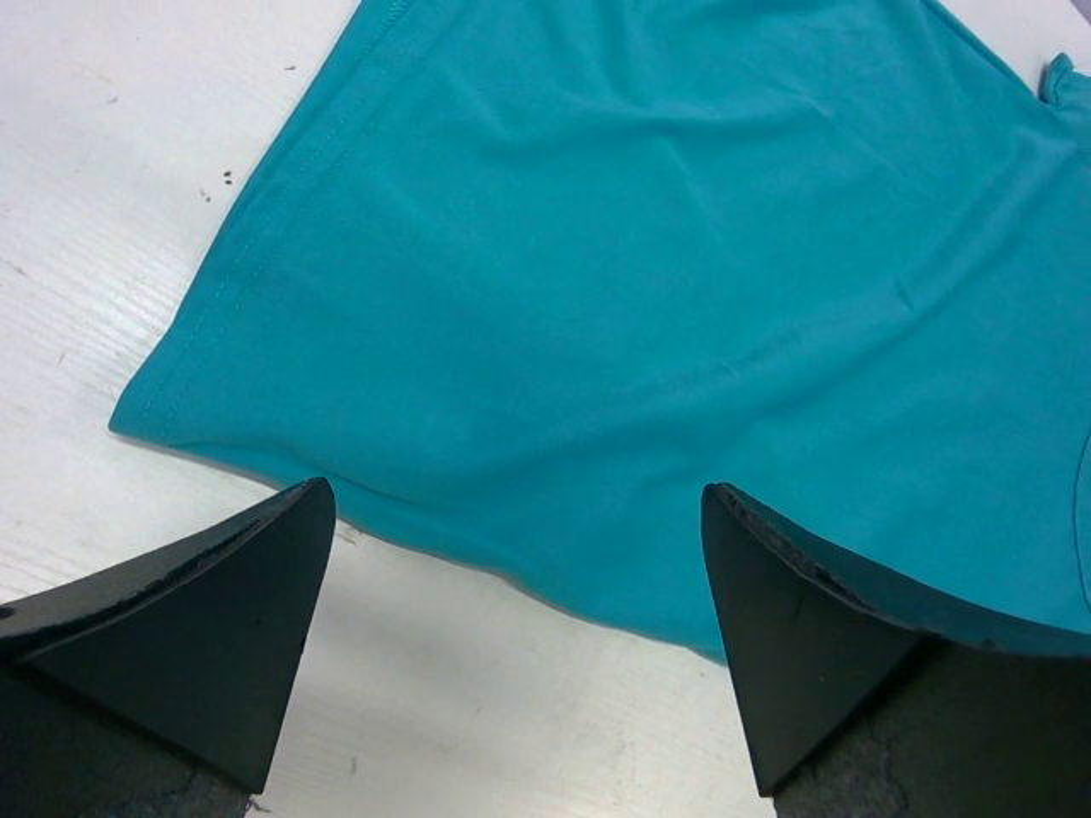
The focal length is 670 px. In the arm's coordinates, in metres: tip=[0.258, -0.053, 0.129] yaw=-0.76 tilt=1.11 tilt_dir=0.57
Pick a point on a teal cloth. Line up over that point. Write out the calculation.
Teal cloth: at (563, 264)
Going straight down, the gripper lands at: (404, 506)
Error right in the picture: about 0.063 m
Error up in the picture: about 0.104 m
Picture right, in the arm's axes = (cos(yaw), sin(yaw)) = (cos(-0.76), sin(-0.76)) = (0.725, -0.689)
Picture up, in the arm's axes = (-sin(yaw), cos(yaw)) = (0.689, 0.725)
Move = error right * picture right + error up * picture up = 0.063 * (0.725, -0.689) + 0.104 * (0.689, 0.725) = (0.117, 0.032) m
Target = tip + move = (0.258, -0.053) + (0.117, 0.032) = (0.375, -0.021) m
Distance to move = sqrt(0.117^2 + 0.032^2) = 0.121 m
Lined up before moving (within 0.02 m)? 0.121 >= 0.02, so no
